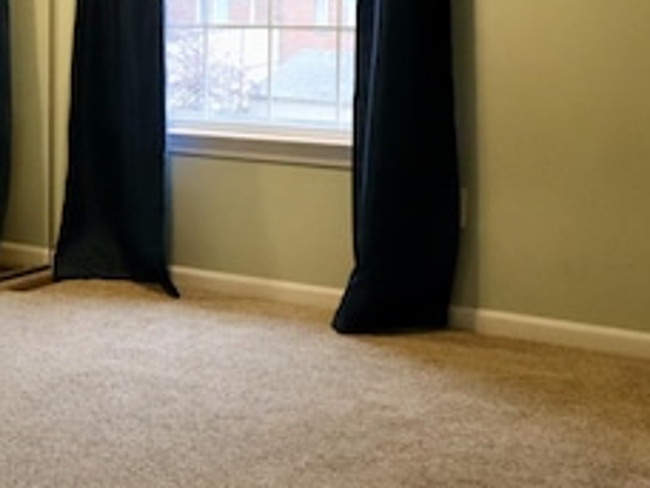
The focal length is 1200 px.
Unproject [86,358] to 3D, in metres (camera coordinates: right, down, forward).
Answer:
(-0.71, 0.34, 3.55)

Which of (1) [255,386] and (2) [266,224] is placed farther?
(2) [266,224]

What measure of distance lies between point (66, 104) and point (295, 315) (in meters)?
1.27

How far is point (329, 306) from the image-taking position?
429 centimetres

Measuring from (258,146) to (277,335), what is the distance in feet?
2.53

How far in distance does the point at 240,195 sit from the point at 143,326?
71 cm

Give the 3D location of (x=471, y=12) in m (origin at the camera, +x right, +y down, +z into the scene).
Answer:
(0.47, -0.75, 3.97)

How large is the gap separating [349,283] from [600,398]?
0.93 metres

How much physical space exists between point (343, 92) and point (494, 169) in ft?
1.98

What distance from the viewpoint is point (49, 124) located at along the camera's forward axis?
4.62 m

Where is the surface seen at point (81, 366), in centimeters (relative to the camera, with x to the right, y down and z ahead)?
(-71, 36, 347)

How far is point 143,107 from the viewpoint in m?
4.36

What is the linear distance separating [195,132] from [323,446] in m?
1.78

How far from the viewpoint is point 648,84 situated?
3.80m

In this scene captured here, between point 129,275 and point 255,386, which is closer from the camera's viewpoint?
point 255,386

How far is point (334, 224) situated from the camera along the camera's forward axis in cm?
427

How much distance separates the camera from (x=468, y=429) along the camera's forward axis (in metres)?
3.16

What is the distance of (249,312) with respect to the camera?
165 inches

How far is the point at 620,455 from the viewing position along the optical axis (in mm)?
3041

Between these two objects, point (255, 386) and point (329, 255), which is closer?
point (255, 386)

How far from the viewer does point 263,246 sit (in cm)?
440
